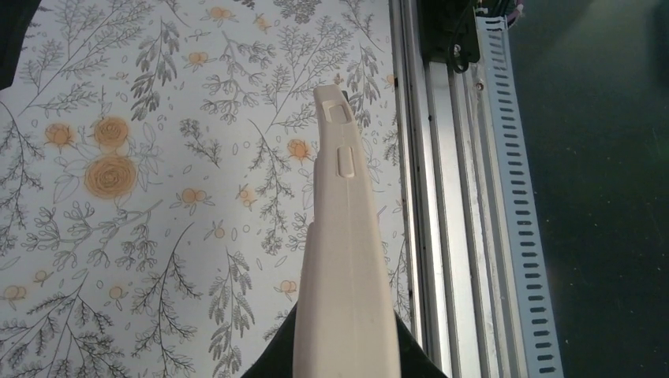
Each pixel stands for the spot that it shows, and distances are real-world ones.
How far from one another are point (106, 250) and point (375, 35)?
339mm

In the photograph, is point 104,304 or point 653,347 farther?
point 653,347

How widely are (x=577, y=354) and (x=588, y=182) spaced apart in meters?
0.190

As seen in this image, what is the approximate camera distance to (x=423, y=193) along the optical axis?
34.8 cm

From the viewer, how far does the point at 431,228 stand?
0.339m

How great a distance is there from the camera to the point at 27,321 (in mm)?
250

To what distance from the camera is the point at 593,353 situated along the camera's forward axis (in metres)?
0.342

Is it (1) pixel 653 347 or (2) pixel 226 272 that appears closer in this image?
(2) pixel 226 272

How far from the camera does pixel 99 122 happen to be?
29.5cm

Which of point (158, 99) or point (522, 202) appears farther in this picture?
point (522, 202)

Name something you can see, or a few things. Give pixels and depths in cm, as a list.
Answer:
- phone case [343, 236]: 6.9 cm
- aluminium rail [442, 197]: 35.0 cm

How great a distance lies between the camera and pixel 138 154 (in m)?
0.296

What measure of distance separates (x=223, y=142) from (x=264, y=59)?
0.099 metres

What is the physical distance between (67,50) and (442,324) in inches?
16.67

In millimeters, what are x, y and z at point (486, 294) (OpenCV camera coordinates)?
(147, 104, 333)

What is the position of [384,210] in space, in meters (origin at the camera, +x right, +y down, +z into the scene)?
(0.048, 0.022, 0.335)

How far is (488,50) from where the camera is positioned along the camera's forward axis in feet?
1.349

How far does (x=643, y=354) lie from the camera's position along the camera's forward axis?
1.166 feet
